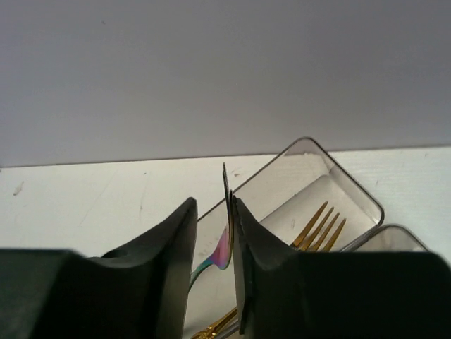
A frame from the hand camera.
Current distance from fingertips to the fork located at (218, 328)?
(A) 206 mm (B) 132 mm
(B)

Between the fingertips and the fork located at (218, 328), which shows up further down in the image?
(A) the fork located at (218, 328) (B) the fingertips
(A)

